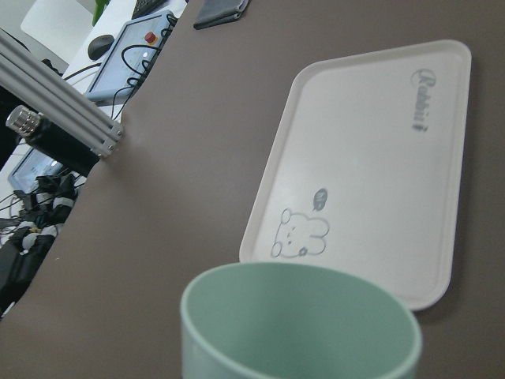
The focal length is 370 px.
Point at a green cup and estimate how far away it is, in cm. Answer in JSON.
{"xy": [265, 320], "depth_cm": 16.4}
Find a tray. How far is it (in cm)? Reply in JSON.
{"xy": [358, 193], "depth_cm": 40.1}
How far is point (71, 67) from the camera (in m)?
1.29
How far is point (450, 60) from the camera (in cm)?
42.4
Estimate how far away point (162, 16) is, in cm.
103.3
